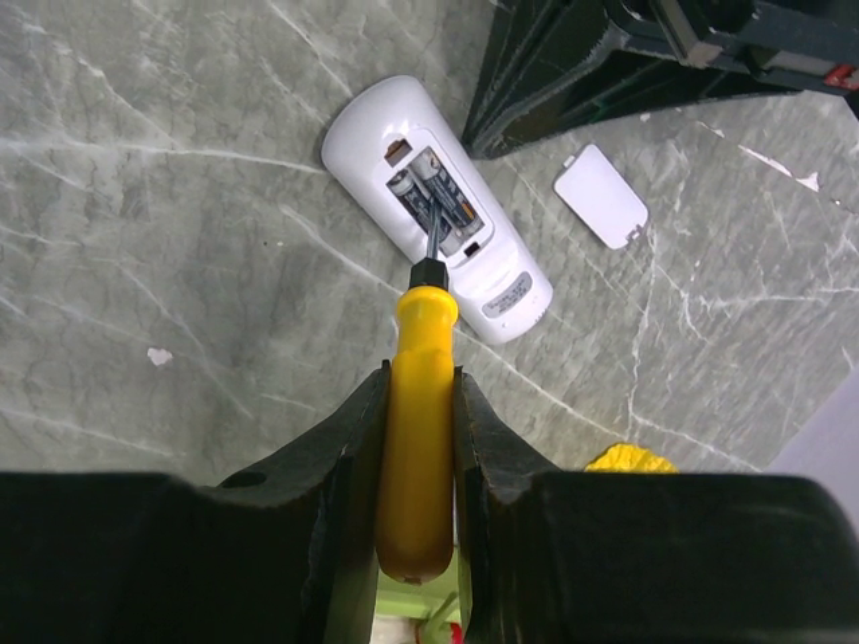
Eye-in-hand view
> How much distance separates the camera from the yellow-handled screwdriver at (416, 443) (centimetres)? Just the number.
12.1
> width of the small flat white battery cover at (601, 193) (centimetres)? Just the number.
2.8
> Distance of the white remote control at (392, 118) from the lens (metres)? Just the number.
0.185
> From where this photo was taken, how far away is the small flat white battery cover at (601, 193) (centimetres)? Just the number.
26.0
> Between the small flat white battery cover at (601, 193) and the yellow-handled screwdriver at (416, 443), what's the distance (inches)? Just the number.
7.4
